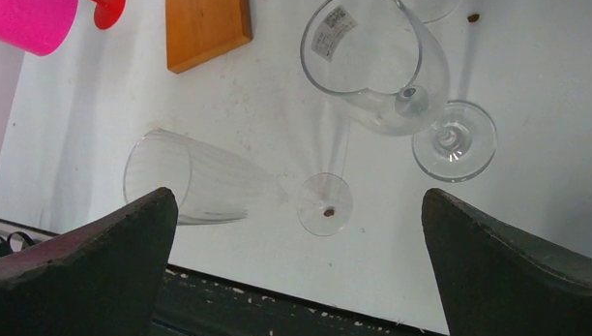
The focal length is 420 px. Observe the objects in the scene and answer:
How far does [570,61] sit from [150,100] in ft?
1.556

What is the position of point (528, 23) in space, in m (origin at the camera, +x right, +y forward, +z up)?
(0.191, 0.333, 0.119)

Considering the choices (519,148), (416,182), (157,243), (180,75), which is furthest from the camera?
(180,75)

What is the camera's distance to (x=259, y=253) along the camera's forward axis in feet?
1.408

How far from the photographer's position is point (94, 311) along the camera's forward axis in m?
0.093

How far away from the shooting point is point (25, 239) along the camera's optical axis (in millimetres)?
624

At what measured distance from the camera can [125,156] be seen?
22.25 inches

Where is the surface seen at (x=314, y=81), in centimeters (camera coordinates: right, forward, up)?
(0.8, 17.7, 3.7)

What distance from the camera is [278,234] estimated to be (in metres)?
0.422

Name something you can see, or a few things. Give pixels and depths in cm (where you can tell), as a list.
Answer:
- small white sticker [333,20]: 18.4 cm
- clear glass [374,72]

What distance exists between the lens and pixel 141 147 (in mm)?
549

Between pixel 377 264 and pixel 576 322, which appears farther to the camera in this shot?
pixel 377 264

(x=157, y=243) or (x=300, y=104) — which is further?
(x=300, y=104)

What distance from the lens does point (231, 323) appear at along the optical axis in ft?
1.408

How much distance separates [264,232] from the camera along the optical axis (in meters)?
0.431

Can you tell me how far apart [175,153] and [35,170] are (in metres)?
0.316

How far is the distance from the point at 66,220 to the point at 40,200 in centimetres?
8.3

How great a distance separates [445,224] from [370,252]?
252 millimetres
